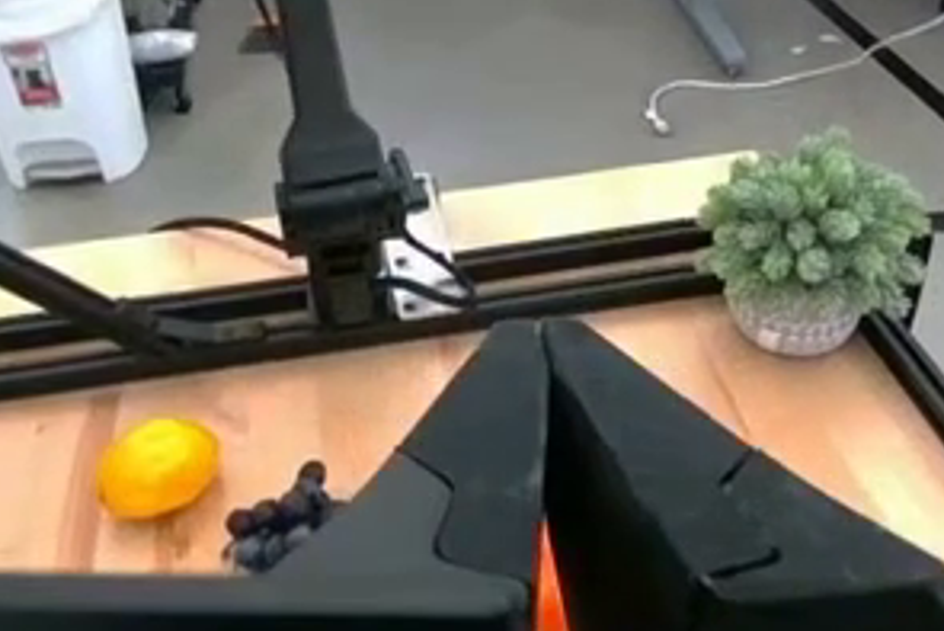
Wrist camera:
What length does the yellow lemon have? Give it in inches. 3.0
